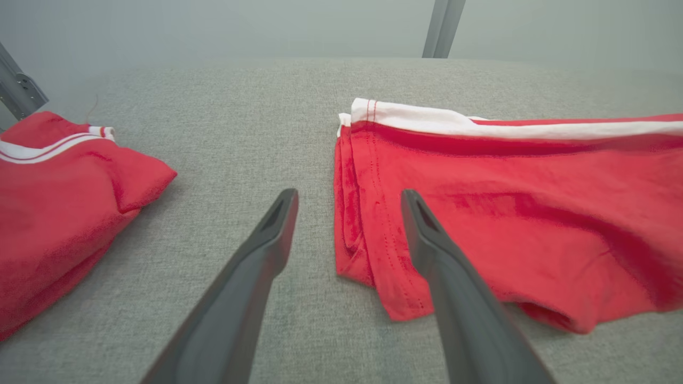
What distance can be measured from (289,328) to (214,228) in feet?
0.246

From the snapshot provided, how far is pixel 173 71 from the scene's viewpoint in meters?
0.306

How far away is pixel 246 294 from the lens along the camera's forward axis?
0.066m

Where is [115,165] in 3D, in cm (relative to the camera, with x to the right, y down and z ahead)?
(-13.7, -1.2, 15.3)

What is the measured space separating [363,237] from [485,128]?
12.3cm

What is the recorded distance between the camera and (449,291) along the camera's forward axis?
0.219ft

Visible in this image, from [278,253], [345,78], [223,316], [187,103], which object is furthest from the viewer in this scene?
[345,78]

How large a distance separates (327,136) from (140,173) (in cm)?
13.0

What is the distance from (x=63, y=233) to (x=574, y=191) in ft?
0.962

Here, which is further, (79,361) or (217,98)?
(217,98)

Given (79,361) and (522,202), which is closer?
(79,361)

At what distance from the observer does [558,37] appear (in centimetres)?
63.4

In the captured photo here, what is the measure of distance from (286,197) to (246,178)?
0.319 feet

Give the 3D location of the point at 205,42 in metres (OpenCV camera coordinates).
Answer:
(-0.302, -0.316, 0.570)

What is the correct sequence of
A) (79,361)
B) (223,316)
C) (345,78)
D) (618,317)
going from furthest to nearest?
(345,78) → (618,317) → (79,361) → (223,316)

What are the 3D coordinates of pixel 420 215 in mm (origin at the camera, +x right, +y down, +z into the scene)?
(27, 10, 89)

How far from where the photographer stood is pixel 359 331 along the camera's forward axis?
126 mm

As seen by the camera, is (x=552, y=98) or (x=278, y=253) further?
(x=552, y=98)

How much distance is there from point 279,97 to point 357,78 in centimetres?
9.3

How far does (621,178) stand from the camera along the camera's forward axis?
0.592 ft

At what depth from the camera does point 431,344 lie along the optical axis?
0.406ft

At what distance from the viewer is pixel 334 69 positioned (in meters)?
0.310

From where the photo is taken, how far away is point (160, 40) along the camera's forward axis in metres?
0.555
